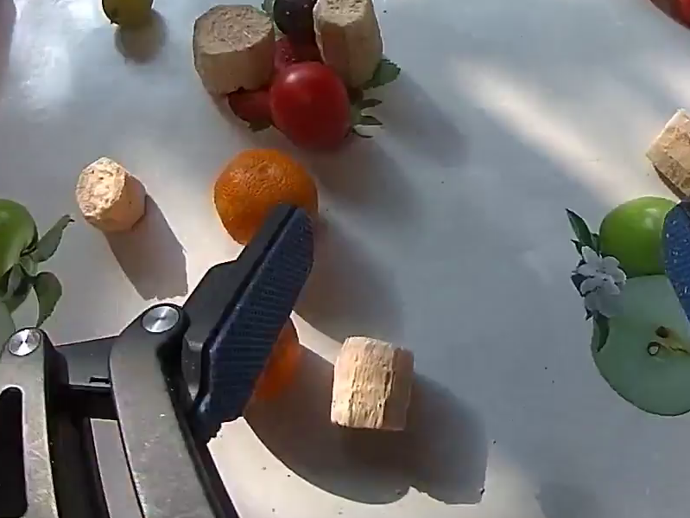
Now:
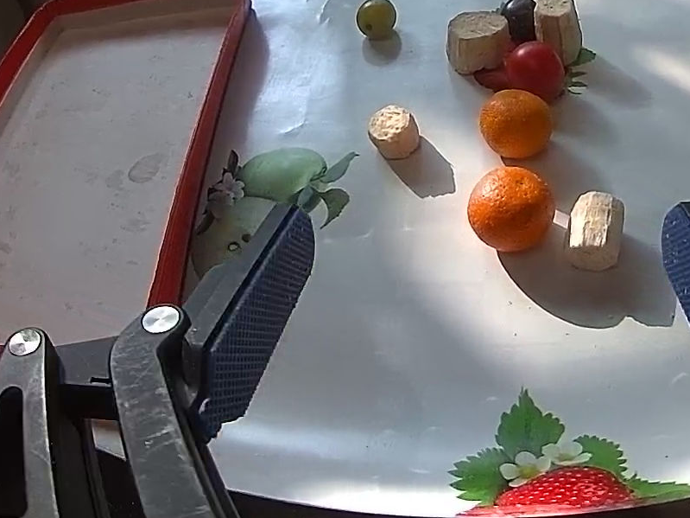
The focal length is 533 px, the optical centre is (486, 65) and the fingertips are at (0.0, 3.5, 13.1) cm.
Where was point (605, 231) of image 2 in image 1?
[381, 407]
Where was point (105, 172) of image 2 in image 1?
out of view
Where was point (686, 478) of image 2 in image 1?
out of view
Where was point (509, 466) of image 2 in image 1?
out of view
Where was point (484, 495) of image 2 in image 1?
out of view
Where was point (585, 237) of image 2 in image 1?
[353, 413]
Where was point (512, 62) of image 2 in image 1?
[277, 91]
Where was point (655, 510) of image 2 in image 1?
out of view
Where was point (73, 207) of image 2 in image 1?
out of view
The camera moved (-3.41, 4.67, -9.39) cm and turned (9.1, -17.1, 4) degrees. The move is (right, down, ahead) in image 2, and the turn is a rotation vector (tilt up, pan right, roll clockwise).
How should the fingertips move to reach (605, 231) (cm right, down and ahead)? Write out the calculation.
Same point in image 1: (381, 407)
Lens distortion: too large to triangulate
Estimated depth ≈ 20.3 cm
Right of the camera ≈ 4.8 cm
Down from the camera ≈ 6.6 cm
From the fingertips = (right, down, depth) − fingertips = (4.8, 6.6, 20.3) − (0.0, 3.5, 13.1) = (4.8, 3.1, 7.2) cm
Is that point where the fingertips would close? no
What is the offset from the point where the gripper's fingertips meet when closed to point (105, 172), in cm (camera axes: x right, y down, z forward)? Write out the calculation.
Same point in image 1: out of view, so can't triangulate
Estimated depth ≈ 25.1 cm
Right of the camera ≈ -22.4 cm
Down from the camera ≈ 6.3 cm
From the fingertips = (right, down, depth) − fingertips = (-22.4, 6.3, 25.1) − (0.0, 3.5, 13.1) = (-22.4, 2.8, 12.0) cm
Is that point where the fingertips would close? no
